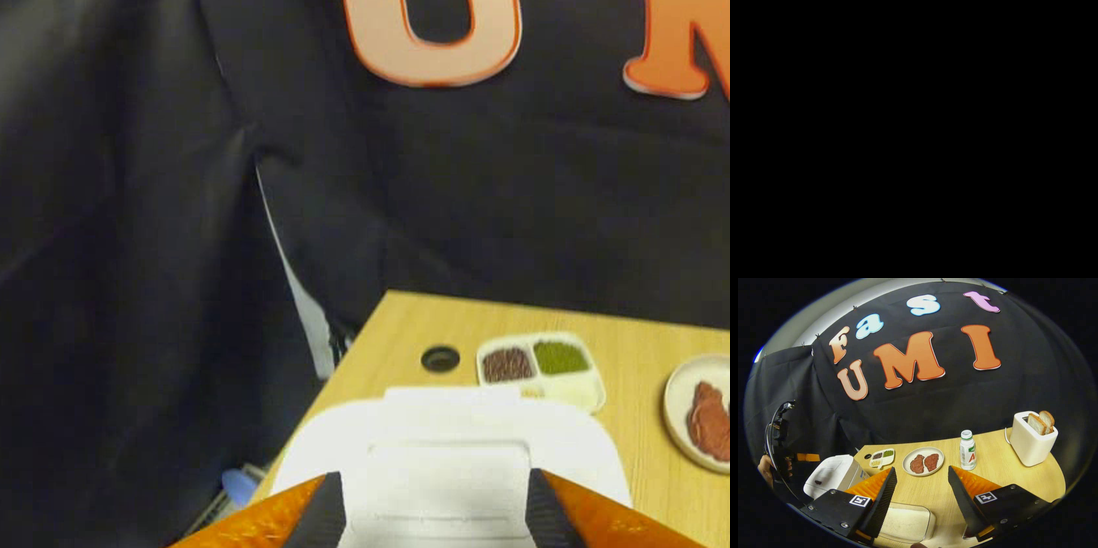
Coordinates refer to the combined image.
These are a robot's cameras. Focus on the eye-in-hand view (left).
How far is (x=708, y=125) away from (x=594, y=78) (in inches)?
6.64

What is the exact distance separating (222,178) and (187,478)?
79.7 cm

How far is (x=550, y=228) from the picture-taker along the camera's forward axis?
591 mm

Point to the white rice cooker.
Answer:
(443, 494)

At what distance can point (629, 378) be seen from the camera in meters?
0.487

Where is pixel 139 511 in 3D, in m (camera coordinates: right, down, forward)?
(-0.539, 0.570, 0.700)

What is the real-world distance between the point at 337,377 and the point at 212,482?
0.661 meters

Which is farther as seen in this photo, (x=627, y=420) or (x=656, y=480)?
(x=627, y=420)

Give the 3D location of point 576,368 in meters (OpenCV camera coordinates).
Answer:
(0.298, 0.148, 0.522)

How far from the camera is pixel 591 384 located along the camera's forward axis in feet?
1.592

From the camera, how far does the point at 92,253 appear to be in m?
0.609

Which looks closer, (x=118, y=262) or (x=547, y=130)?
(x=547, y=130)

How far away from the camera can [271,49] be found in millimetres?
723

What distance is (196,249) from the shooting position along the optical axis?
0.827 metres

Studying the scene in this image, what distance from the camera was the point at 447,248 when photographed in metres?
0.739

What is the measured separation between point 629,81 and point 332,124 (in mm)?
544

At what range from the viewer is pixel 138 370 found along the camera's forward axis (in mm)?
715

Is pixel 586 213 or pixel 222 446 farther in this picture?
pixel 222 446
